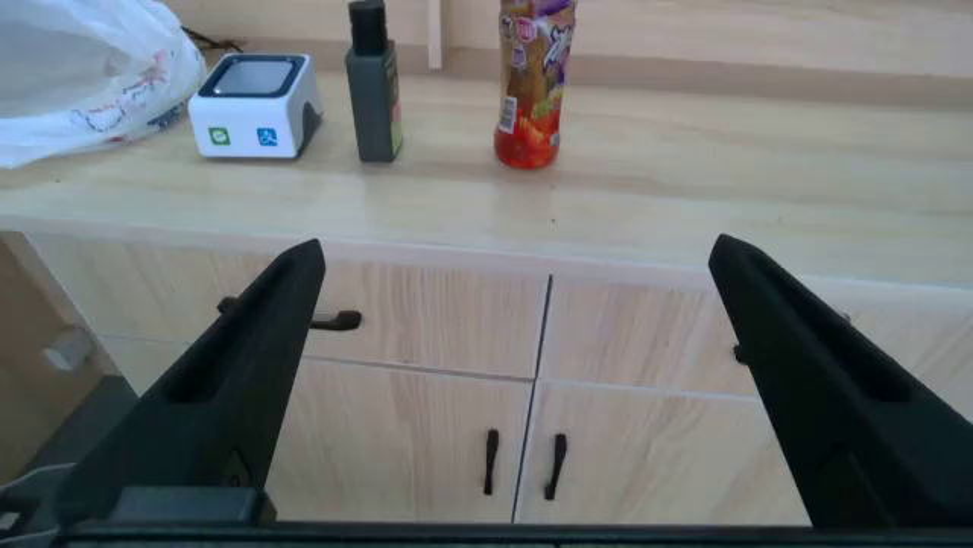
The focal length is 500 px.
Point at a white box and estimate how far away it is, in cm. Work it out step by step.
Location: (254, 105)
Endpoints: (189, 105), (321, 105)
Size in pixels = 321 - 189 = 132 px
True size ≈ 12.8 cm
Distance from the camera = focal length · true size / size in pixels = 500 · 12.8 / 132 = 48.5 cm
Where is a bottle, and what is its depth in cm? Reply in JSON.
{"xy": [370, 60], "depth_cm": 42.5}
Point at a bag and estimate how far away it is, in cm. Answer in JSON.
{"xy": [102, 67], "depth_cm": 65.8}
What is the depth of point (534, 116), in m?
0.454
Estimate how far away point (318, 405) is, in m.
0.561
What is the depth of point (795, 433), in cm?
8.9
